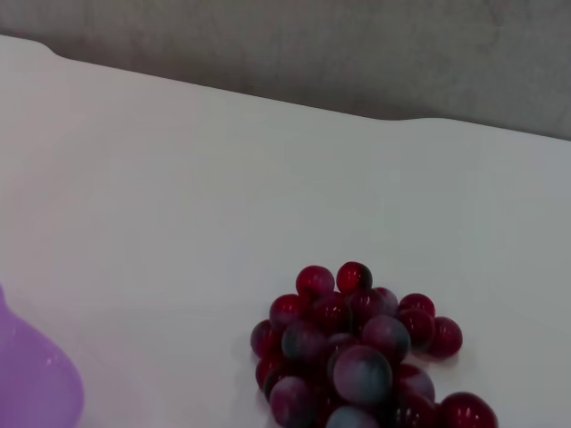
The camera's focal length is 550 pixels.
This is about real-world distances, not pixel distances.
> Based on this photo, what's the distance between the point at (247, 109) and the point at (83, 85)?
14.8 centimetres
> 84 centimetres: is the point at (195, 12) farther than that from the camera?
nope
> What's the z-distance of the point at (558, 172) from the camera?
41.6 centimetres
> does the point at (6, 157) sit closer to the lens than the point at (247, 109) does
yep
> What depth would a depth sensor at the camera report for the point at (231, 60)?
51.6 centimetres
> farther from camera: the point at (83, 85) than the point at (233, 387)?
yep
